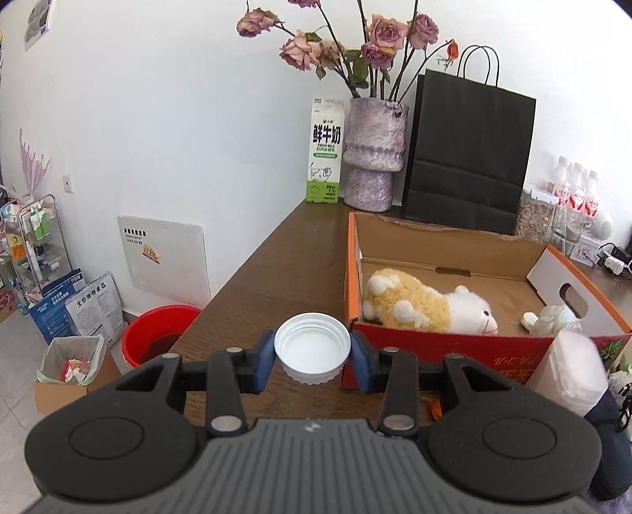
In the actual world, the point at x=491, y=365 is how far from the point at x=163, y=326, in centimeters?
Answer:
about 106.6 cm
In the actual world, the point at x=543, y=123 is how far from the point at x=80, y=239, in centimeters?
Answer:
about 182.8 cm
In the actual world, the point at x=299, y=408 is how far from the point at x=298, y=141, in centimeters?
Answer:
about 65.5 cm
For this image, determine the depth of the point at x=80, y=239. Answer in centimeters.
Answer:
about 110.4 cm
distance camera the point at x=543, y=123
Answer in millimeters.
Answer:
about 512 mm
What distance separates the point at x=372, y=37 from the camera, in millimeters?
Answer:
about 388 mm
